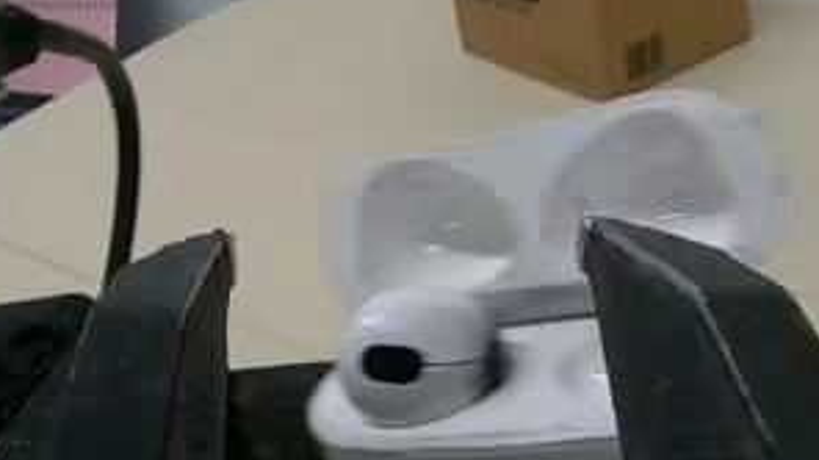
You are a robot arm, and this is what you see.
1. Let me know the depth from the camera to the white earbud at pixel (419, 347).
approx. 11.8cm
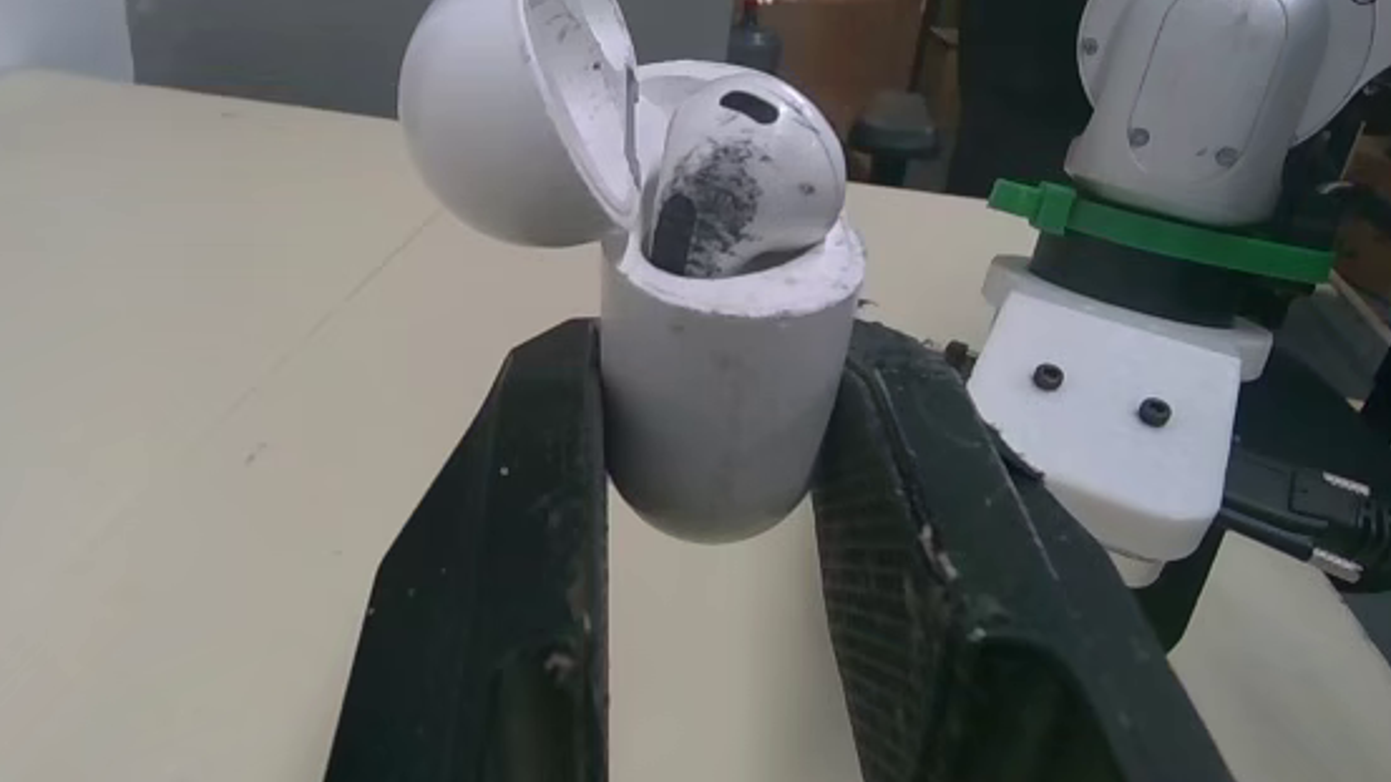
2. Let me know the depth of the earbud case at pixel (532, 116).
approx. 6.8cm
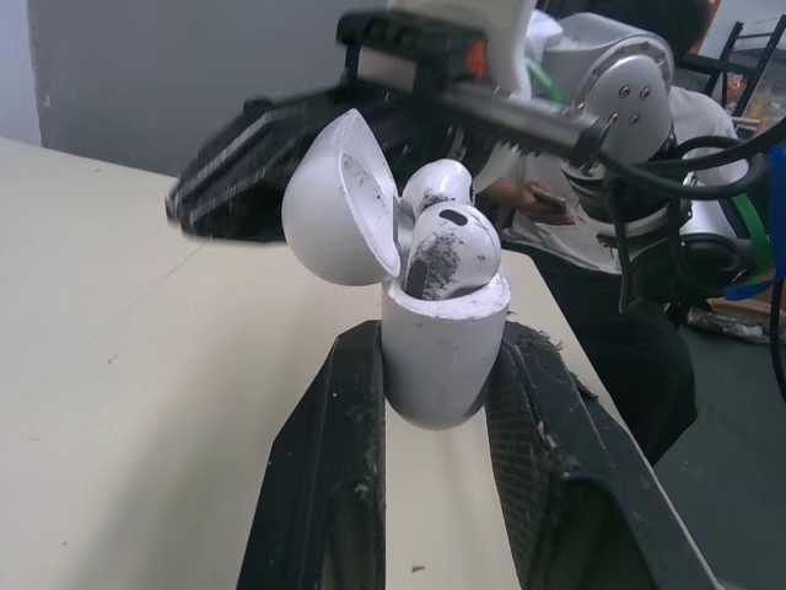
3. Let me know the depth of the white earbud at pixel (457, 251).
approx. 7.0cm
